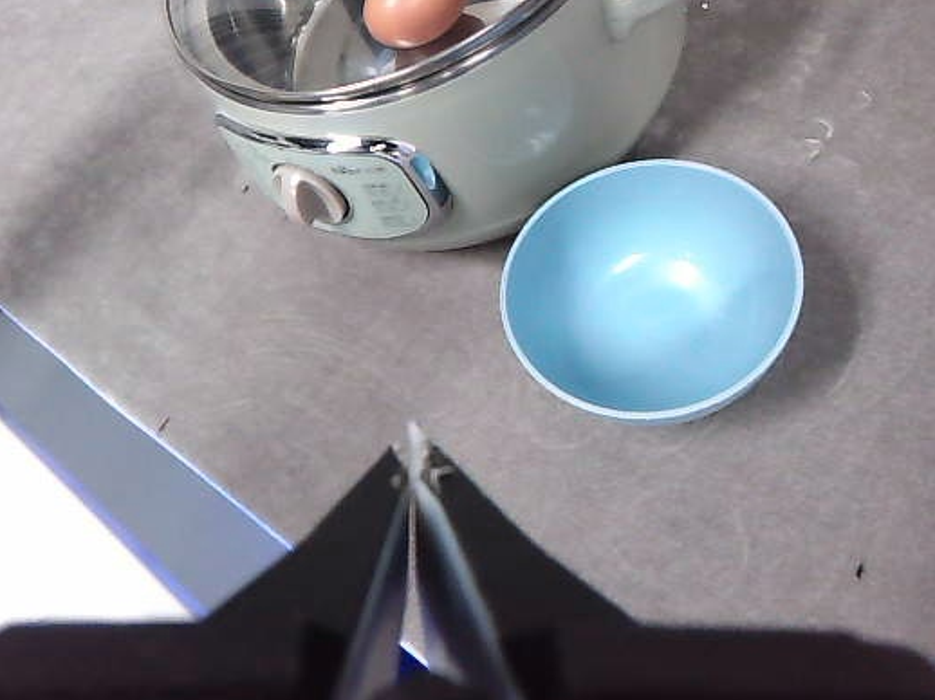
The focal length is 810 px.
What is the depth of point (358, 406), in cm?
41.9
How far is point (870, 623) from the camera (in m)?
0.301
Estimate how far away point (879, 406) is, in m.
0.333
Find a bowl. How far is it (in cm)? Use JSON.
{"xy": [654, 291], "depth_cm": 37.8}
